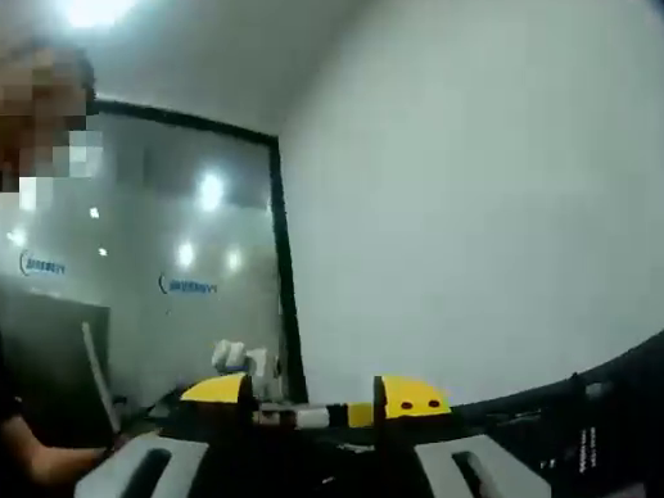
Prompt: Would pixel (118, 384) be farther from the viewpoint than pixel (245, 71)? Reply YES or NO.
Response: NO

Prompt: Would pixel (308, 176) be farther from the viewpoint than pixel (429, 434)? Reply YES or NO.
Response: YES

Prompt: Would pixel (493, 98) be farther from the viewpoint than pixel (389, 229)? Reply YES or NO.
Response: NO

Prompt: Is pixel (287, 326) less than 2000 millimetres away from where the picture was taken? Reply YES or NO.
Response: YES

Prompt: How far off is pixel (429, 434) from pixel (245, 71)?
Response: approximately 1655 millimetres

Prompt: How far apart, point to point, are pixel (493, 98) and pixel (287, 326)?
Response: approximately 1153 millimetres

